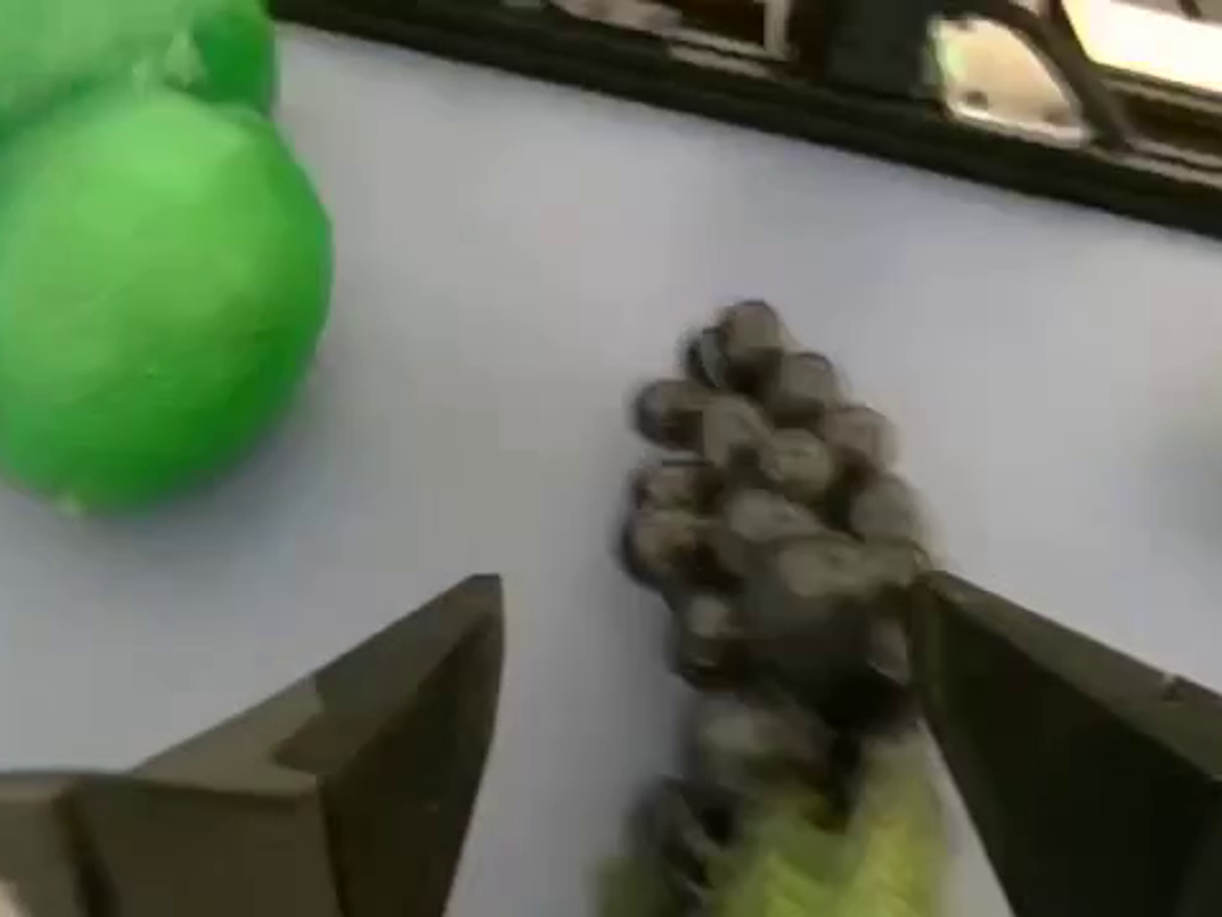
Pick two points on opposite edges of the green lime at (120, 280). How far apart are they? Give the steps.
True size ≈ 6.2 cm
Edges: (42, 123), (215, 469)
Apparent size = sqrt((215 - 42)^2 + (469 - 123)^2) = 387 px
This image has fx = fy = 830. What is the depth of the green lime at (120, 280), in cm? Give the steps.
Distance = focal length * true size / apparent size = 830 * 6.2 / 387 = 13.3 cm
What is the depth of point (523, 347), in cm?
20.6
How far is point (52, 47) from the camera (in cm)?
16.3
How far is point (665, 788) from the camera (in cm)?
15.2
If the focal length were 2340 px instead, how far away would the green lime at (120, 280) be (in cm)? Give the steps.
Distance = focal length * true size / apparent size = 2340 * 6.2 / 387 = 37.5 cm
